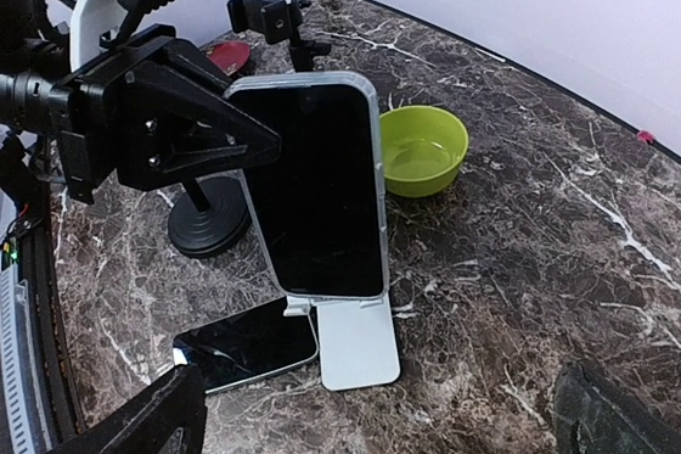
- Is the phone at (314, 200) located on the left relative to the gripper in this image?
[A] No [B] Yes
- B
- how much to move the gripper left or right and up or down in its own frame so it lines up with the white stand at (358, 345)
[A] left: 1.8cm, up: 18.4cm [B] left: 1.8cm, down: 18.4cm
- B
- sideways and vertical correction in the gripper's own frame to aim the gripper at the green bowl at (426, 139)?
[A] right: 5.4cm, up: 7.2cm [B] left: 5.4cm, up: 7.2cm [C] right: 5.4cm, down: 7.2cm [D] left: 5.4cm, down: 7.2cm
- C
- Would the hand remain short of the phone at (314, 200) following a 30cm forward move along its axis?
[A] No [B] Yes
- A
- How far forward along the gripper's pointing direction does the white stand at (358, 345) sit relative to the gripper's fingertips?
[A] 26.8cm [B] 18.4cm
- B
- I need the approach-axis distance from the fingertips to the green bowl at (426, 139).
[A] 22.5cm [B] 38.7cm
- B
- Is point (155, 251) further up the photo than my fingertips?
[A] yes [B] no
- A
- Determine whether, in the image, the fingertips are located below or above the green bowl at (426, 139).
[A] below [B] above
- A
